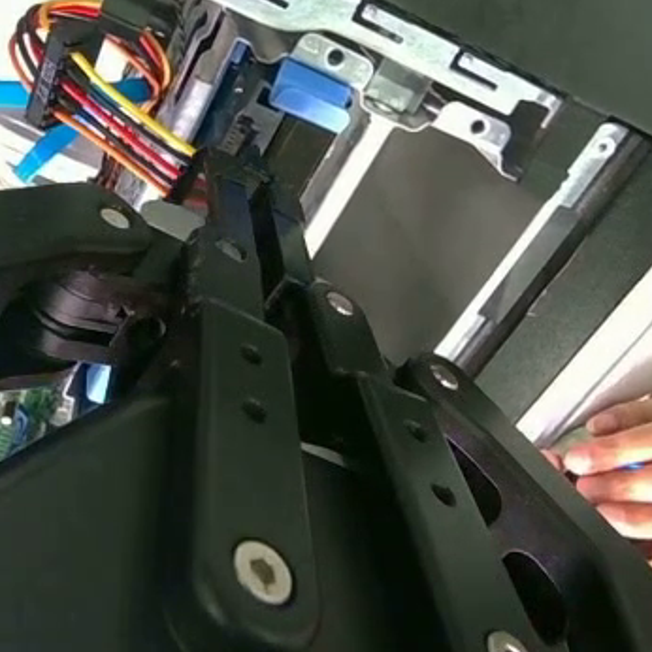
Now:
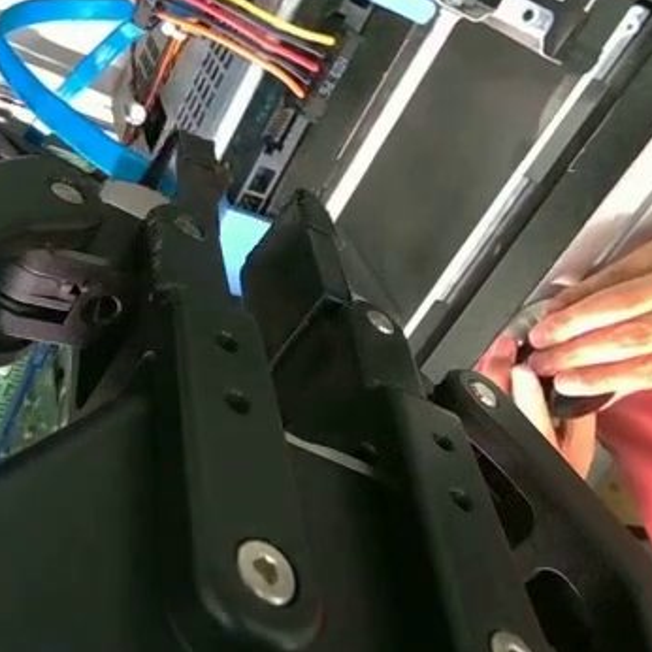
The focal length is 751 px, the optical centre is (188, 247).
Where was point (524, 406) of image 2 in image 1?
hidden
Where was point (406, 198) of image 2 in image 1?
[385, 312]
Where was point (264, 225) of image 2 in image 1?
hidden
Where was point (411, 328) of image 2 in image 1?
hidden
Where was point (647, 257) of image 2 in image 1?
out of view
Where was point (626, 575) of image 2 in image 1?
on the gripper
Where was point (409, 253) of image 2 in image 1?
hidden
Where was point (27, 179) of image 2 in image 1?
on the gripper
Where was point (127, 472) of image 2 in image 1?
on the gripper
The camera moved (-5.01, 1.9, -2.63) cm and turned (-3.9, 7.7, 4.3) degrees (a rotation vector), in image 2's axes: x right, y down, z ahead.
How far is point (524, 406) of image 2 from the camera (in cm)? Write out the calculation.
Same point in image 1: hidden, so can't triangulate
Depth ≈ 44.7 cm
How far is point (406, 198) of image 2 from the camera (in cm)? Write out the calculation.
Same point in image 1: (385, 312)
Lens distortion: small
Corrected for the turn = (385, 312) rotated by (3.9, -7.7, -4.3) degrees = (282, 249)
Parallax in x = 282 - 406 = -124 px
Pixels from centre = 282 - 188 = 94 px
Depth = (focal length × move right - pixels from centre × move ahead) / parallax = (751 × (-5.01) - 94 × (-2.63)) / (-124) = (-3762.51 - (-247.22)) / (-124) = -3515.29 / (-124) = 28.3 cm
